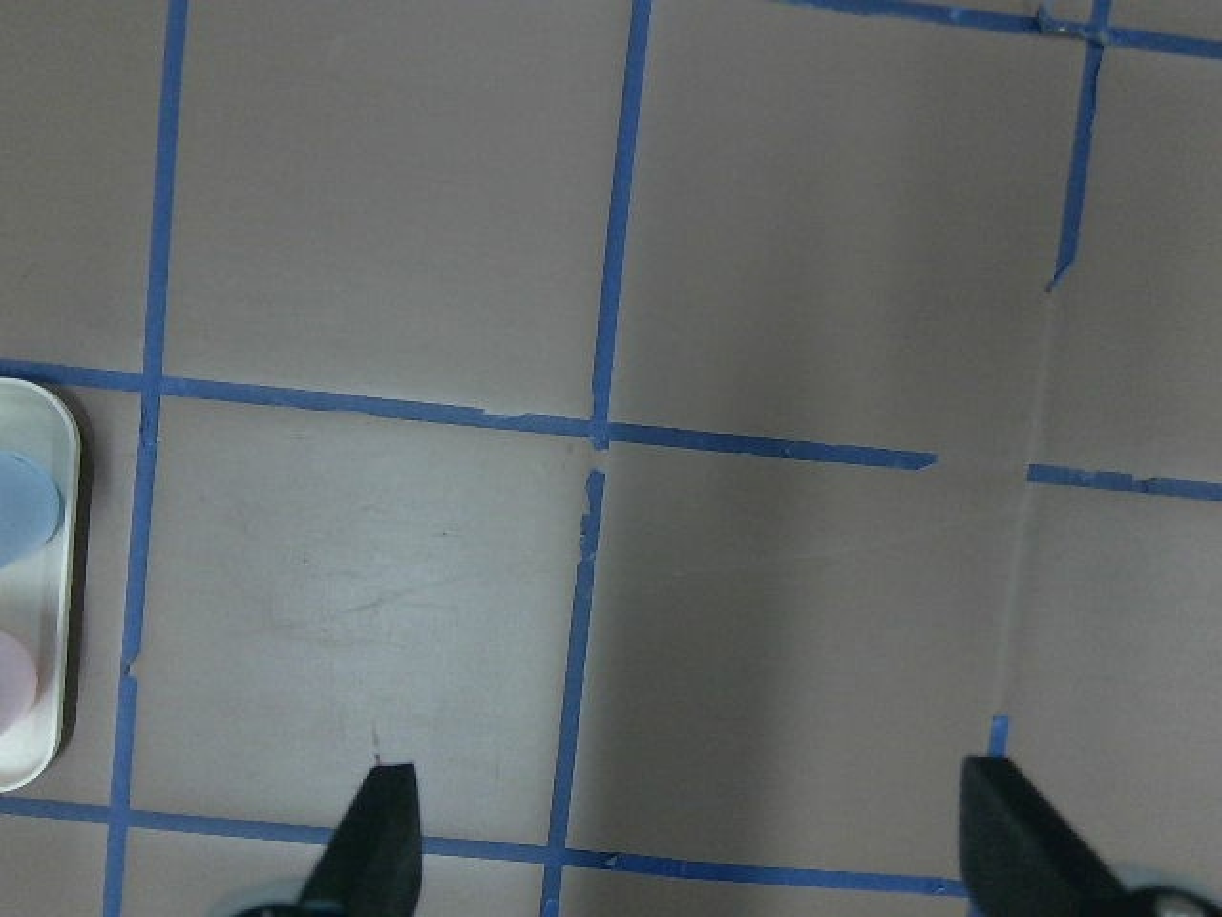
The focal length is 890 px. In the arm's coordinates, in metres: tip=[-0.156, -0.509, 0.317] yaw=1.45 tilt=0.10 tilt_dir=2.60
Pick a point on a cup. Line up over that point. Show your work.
Cup: at (31, 507)
Where the gripper would land: (620, 554)
Gap right in the picture ~ -0.301 m
Gap up in the picture ~ 0.035 m
Picture right, in the arm's axes = (cos(yaw), sin(yaw)) = (cos(1.45), sin(1.45)) = (0.121, 0.993)
Picture up, in the arm's axes = (-sin(yaw), cos(yaw)) = (-0.993, 0.121)
Move = gap right * picture right + gap up * picture up = -0.301 * (0.121, 0.993) + 0.035 * (-0.993, 0.121) = (-0.071, -0.295) m
New position = tip + move = (-0.156, -0.509) + (-0.071, -0.295) = (-0.227, -0.804) m
Length of the move = sqrt((-0.071)**2 + (-0.295)**2) = 0.303 m
Already lined up (within 0.02 m)? 0.303 >= 0.02, so no
